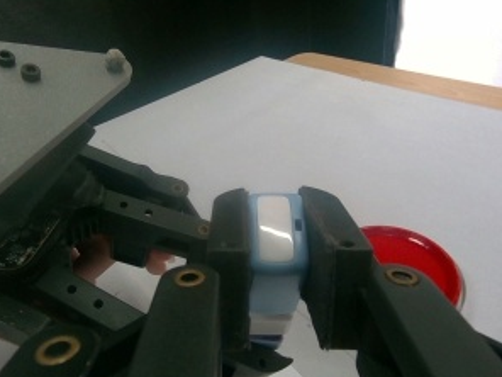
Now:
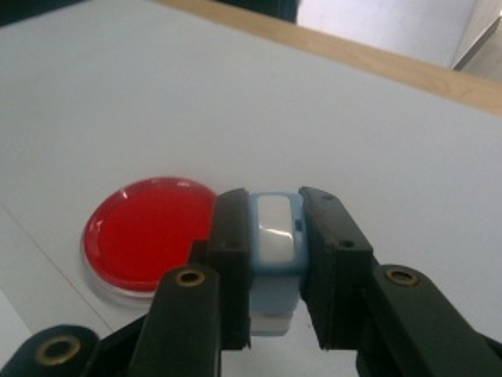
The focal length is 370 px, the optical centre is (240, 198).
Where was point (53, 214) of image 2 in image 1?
hidden
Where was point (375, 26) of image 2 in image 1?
[485, 66]
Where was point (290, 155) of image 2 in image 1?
[487, 204]
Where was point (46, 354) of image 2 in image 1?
on the gripper
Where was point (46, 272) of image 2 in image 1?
hidden
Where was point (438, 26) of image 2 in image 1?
out of view
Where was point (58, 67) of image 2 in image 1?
[231, 125]
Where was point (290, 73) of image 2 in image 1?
[457, 124]
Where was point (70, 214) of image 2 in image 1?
hidden
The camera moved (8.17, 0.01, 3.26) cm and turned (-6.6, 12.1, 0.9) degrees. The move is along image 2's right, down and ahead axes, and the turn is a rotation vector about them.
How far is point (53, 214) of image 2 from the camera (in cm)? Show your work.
In image 1: hidden, so can't triangulate
Depth by eye ≈ 22.4 cm
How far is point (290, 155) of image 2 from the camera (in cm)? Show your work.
In image 1: (487, 204)
Lens distortion: small
Corrected for the turn = (487, 204) rotated by (6.6, -12.1, -0.9) degrees = (387, 160)
Shift in x = 387 - 290 = 97 px
Pixels from centre = 387 - 240 = 147 px
Depth = (focal length · move right - pixels from centre · move ahead) / shift = (370 · 8.17 - 147 · 3.26) / 97 = (3022.9 - 479.22) / 97 = 2543.68 / 97 = 26.2 cm
